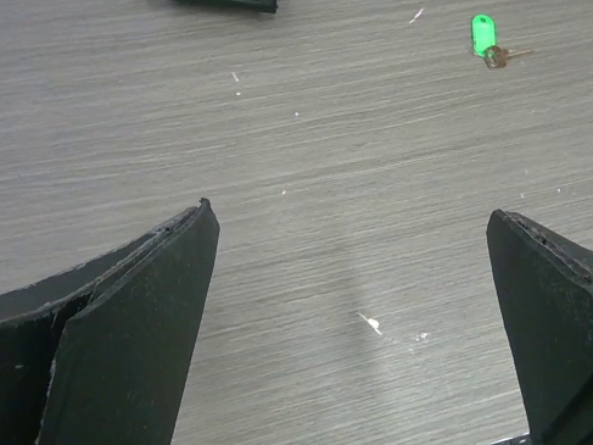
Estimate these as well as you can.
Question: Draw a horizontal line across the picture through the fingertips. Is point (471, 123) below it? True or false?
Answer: False.

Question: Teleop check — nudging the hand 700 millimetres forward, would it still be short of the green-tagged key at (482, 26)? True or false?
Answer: False.

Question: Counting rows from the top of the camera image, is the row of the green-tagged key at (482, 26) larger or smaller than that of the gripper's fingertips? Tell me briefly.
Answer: The row number is smaller for the green-tagged key at (482, 26).

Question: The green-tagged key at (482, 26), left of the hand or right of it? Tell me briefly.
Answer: The lateral correction needed for the green-tagged key at (482, 26) is to the right.

